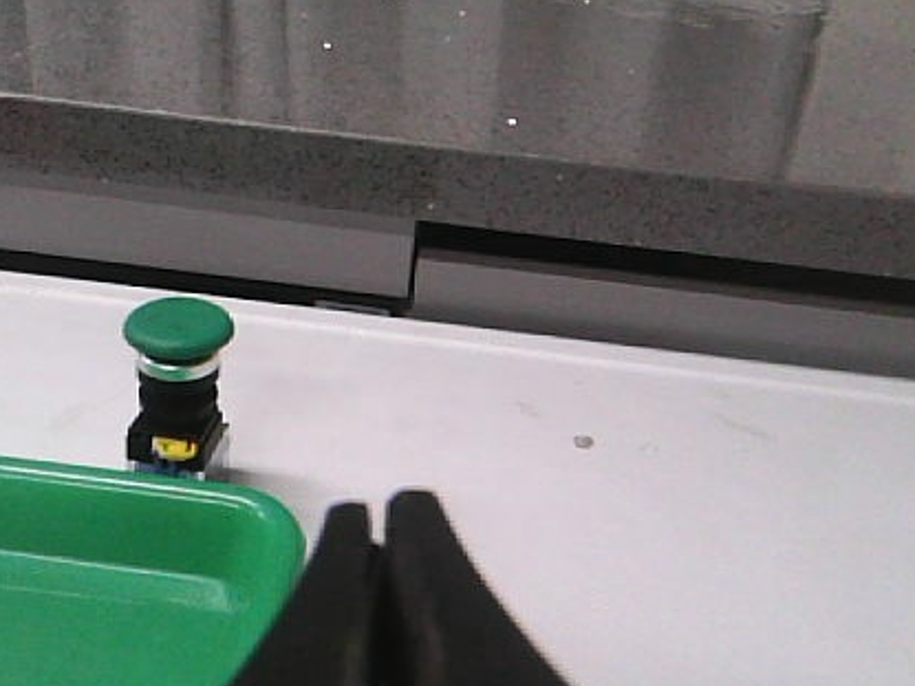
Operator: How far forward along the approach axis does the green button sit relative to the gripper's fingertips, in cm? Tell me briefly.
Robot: Still 25.0 cm.
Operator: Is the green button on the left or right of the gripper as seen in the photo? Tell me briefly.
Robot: Should be left.
